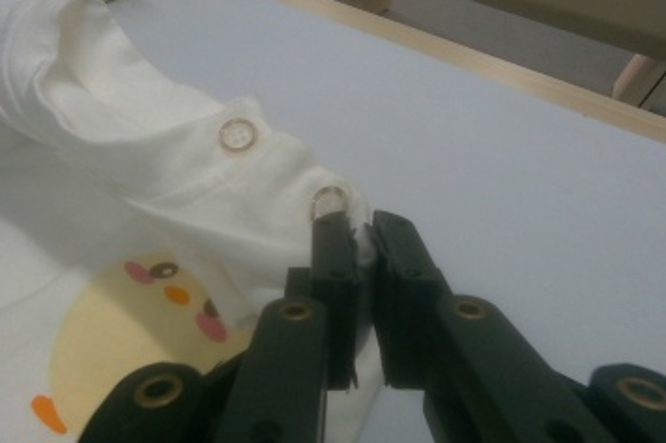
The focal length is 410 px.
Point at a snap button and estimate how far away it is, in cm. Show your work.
Pixel: (236, 133)
Edge pixels: (219, 135), (255, 135)
Apparent size = 255 - 219 = 36 px
Actual size ≈ 1.1 cm
Depth = focal length × actual size / apparent size = 410 × 1.1 / 36 = 12.5 cm
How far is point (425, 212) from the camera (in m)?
0.232
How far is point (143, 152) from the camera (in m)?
0.121
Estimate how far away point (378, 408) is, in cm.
15.8
